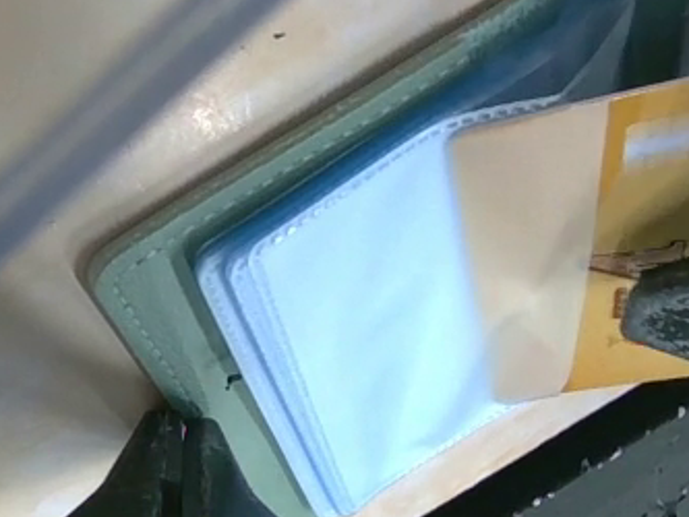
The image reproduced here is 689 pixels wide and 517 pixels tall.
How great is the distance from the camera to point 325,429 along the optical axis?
0.154 m

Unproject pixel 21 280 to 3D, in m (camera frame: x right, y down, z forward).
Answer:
(-0.041, 0.003, 0.108)

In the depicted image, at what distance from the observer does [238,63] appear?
0.107 meters

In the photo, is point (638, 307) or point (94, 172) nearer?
point (94, 172)

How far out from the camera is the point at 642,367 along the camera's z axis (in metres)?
0.180

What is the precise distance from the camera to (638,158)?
14.0 cm

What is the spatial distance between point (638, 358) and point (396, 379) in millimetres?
49

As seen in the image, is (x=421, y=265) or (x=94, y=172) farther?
(x=421, y=265)

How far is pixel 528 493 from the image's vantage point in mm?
282

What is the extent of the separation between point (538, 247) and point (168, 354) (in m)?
0.061

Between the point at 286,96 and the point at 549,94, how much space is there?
40 mm

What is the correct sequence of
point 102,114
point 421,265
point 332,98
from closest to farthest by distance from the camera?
point 102,114
point 332,98
point 421,265

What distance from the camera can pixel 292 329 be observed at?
5.30 inches

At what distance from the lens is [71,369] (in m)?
0.124

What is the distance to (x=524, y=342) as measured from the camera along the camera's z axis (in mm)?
169

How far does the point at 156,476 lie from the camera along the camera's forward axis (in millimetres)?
107

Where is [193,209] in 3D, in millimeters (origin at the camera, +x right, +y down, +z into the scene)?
(-20, -6, 116)

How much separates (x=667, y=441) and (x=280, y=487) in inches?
7.31

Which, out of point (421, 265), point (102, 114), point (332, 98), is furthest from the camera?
point (421, 265)

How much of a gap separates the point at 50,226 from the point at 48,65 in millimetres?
22

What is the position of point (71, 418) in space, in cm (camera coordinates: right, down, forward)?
(-4.2, 2.5, 13.2)
